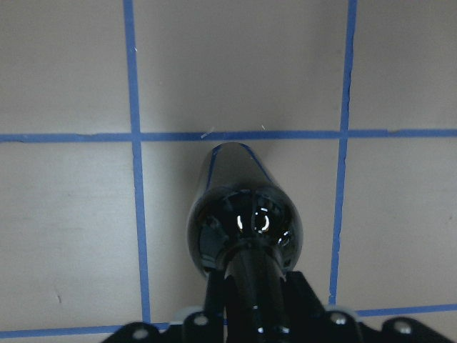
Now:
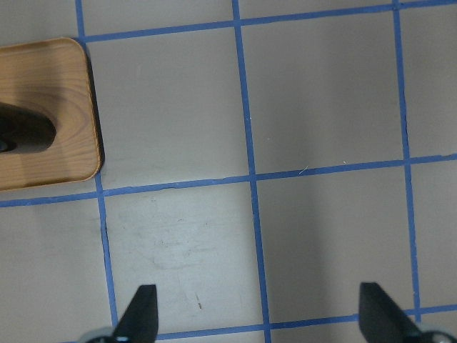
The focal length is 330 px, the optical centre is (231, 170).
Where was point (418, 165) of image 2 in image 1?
[357, 140]
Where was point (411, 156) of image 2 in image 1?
[350, 127]
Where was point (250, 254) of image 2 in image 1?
[129, 237]
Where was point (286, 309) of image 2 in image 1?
[172, 307]
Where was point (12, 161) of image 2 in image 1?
out of view
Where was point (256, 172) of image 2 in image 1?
[142, 130]
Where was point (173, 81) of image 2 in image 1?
out of view
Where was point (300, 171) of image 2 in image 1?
[202, 134]
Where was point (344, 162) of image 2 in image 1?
[263, 127]
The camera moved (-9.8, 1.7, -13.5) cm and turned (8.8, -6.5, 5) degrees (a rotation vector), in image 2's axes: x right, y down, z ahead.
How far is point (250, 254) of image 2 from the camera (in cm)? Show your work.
In image 1: (129, 237)
Lens distortion: small
Without the rotation = (129, 237) rotated by (-8.8, 6.5, -5) degrees = (174, 297)
Parallax in x = 174 − 250 = -76 px
Pixels from centre = 174 − 231 = -57 px
Depth = (focal length × move right − pixels from centre × move ahead) ÷ parallax = (330 × (-9.8) − (-57) × (-13.5)) ÷ (-76) = (-3234 − 769.5) ÷ (-76) = -4003.5 ÷ (-76) = 52.7 cm
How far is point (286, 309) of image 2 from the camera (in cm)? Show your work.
In image 1: (172, 307)
Lens distortion: small
Without the rotation = (172, 307) rotated by (-8.8, 6.5, -5) degrees = (222, 372)
Parallax in x = 222 − 286 = -64 px
Pixels from centre = 222 − 231 = -9 px
Depth = (focal length × move right − pixels from centre × move ahead) ÷ parallax = (330 × (-9.8) − (-9) × (-13.5)) ÷ (-64) = (-3234 − 121.5) ÷ (-64) = -3355.5 ÷ (-64) = 52.4 cm
